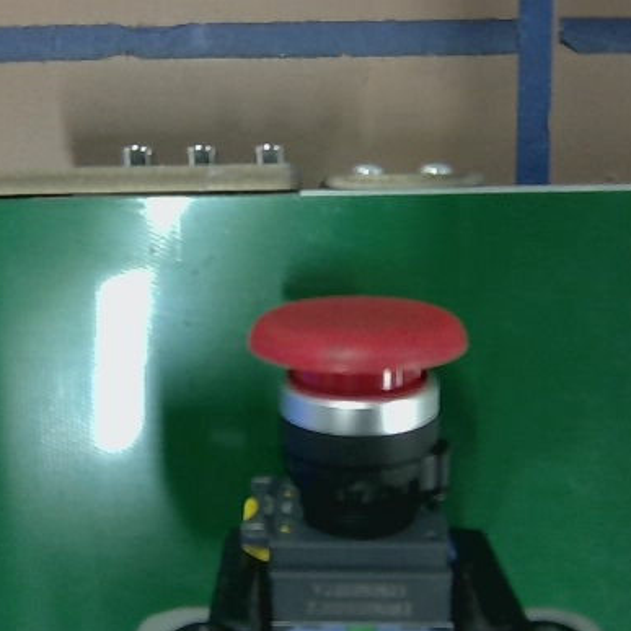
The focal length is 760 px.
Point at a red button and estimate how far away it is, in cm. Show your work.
Location: (344, 346)
Edge pixels: (250, 346), (465, 346)
Size in pixels = 465 - 250 = 215 px
Actual size ≈ 4.0 cm
Depth = focal length × actual size / size in pixels = 760 × 4.0 / 215 = 14.1 cm
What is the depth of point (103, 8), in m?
0.222
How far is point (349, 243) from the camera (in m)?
0.162
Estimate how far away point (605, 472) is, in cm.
16.9
